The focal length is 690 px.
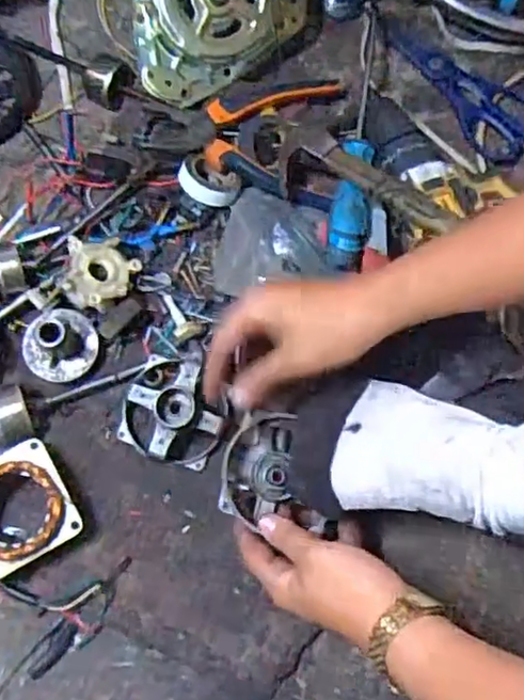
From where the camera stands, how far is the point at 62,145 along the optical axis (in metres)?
0.61

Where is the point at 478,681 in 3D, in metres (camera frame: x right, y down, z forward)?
(0.099, 0.151, 0.328)

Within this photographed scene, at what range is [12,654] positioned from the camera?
497mm

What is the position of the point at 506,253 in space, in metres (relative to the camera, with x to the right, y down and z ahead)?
(0.130, -0.052, 0.370)

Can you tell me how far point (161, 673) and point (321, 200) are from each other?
393 mm

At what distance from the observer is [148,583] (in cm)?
51.0

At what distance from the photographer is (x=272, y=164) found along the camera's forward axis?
0.59 m

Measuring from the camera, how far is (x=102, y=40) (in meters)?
0.64

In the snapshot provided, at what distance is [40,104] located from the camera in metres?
0.63

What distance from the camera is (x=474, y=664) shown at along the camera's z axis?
342 mm

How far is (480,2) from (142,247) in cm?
36.2

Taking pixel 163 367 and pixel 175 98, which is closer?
pixel 163 367

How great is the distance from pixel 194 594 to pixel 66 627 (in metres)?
0.10

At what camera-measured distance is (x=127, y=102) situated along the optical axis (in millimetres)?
613

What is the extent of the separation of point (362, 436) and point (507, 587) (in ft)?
0.61

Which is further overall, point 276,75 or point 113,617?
point 276,75

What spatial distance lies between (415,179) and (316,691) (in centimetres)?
39.3

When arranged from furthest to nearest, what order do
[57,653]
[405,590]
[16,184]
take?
1. [16,184]
2. [57,653]
3. [405,590]

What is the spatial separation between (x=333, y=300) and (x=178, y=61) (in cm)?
29.4

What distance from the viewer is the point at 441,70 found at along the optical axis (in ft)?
2.11

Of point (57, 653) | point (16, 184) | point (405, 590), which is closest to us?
point (405, 590)

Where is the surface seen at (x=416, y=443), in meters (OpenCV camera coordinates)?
(0.101, 0.061, 0.460)

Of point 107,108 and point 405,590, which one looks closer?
point 405,590
